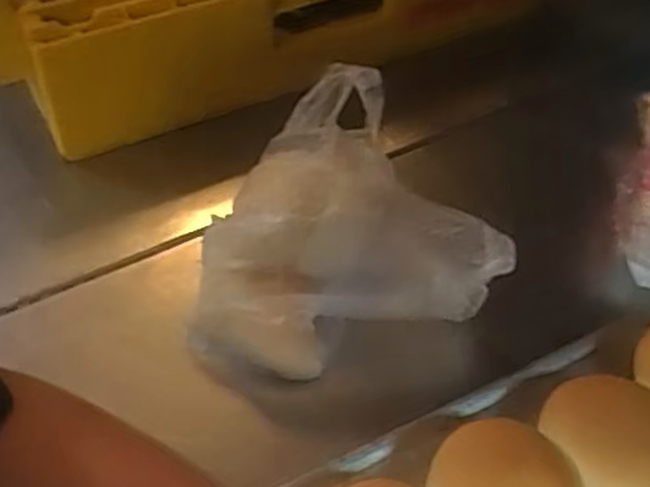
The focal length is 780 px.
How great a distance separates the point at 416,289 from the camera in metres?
0.512

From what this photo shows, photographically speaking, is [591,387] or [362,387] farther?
[362,387]

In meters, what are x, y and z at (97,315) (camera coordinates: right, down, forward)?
(-0.163, 0.052, 0.560)

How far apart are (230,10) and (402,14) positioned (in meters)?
0.169

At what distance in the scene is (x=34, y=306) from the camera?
1.811ft

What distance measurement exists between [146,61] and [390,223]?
0.825 ft

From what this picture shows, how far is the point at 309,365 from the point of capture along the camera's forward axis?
1.705ft

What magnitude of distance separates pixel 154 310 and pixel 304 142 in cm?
16.2

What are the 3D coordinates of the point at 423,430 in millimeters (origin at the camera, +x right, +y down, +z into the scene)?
(63, 119, 495)

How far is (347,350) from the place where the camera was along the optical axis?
1.875 feet

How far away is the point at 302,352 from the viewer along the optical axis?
0.512m

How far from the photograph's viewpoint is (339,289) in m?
0.530

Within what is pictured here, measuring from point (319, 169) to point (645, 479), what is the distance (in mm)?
281

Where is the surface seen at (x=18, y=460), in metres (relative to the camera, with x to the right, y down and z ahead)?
(-0.098, 0.070, 0.252)

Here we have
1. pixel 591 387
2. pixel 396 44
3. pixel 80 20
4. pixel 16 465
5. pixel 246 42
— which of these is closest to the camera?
pixel 16 465

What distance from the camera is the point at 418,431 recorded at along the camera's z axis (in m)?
0.495

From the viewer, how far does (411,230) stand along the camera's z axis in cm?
51.2

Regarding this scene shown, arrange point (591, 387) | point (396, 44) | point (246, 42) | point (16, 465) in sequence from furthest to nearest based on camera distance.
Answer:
point (396, 44) → point (246, 42) → point (591, 387) → point (16, 465)

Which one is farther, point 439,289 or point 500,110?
point 500,110

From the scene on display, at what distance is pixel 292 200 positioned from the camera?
0.516m

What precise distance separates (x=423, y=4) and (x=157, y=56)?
0.768 feet

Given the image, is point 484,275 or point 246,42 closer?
point 484,275
